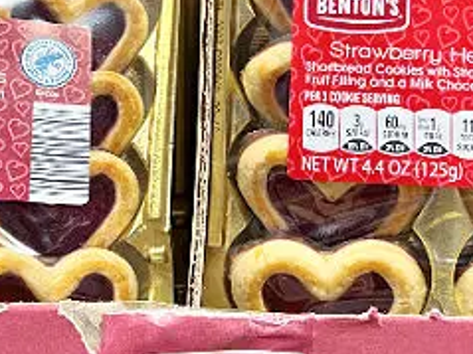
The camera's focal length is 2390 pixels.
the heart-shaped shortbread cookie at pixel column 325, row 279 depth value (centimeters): 47
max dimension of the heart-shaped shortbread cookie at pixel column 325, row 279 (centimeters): 4
